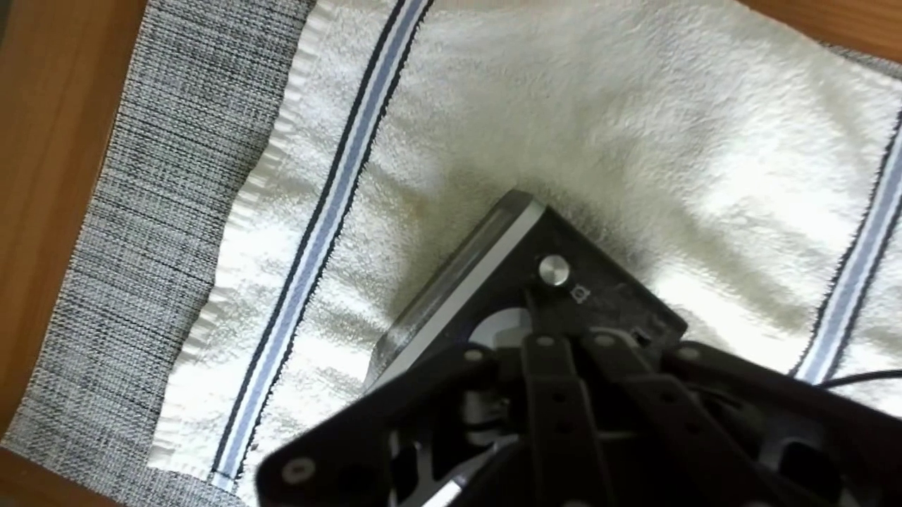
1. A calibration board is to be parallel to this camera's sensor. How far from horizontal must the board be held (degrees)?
Around 9 degrees
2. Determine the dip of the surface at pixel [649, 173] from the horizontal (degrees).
Around 1 degree
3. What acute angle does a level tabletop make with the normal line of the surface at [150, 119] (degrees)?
Around 88 degrees
